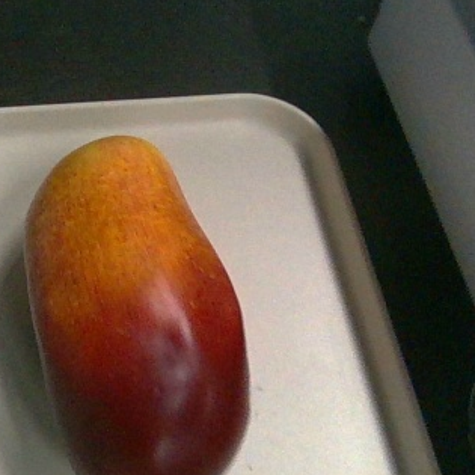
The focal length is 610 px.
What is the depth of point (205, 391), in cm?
15.3
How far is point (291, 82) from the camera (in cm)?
27.5
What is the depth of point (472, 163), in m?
0.21
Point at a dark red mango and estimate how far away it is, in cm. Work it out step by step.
Pixel: (136, 324)
Opposite edges: (39, 349), (236, 300)
Span in the image = sqrt((236 - 39)^2 + (349 - 300)^2) = 203 px
Actual span: about 5.6 cm
Depth = focal length * actual span / span in the image = 610 * 5.6 / 203 = 16.8 cm
